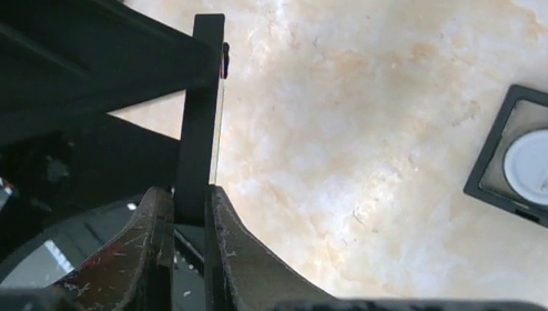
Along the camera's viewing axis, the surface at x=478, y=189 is 0.31 m out.
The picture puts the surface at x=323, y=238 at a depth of 0.37 m.
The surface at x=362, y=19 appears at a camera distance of 0.33 m.
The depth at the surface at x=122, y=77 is 0.13 m.
